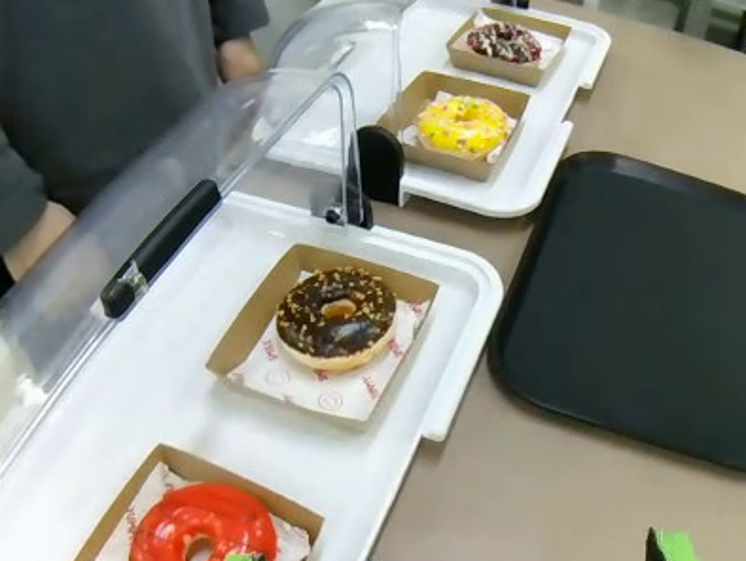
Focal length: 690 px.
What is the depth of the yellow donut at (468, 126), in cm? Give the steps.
Actual size ≈ 9.3 cm
Edge pixels: (420, 114), (507, 136)
Size in the image = √((507 - 420)² + (136 - 114)²) = 90 px
Depth = focal length · actual size / size in the image = 690 · 9.3 / 90 = 71.3 cm
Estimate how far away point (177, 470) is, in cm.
44.0
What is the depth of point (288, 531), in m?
0.420
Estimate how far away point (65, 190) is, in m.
0.605
